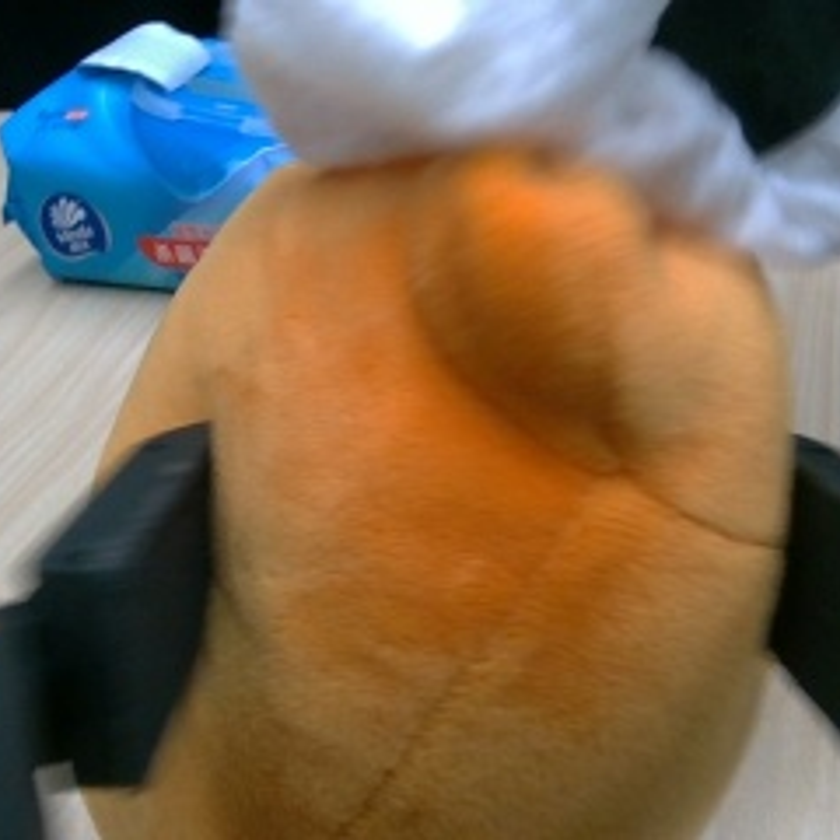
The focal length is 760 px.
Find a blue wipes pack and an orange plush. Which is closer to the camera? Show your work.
Blue wipes pack: pixel (145, 148), depth ≈ 28.6 cm
Orange plush: pixel (474, 358), depth ≈ 7.0 cm
Compare the depths: 7.0 < 28.6
Answer: orange plush
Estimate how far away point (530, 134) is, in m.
0.084
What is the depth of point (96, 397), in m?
0.275
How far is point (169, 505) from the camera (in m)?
0.072
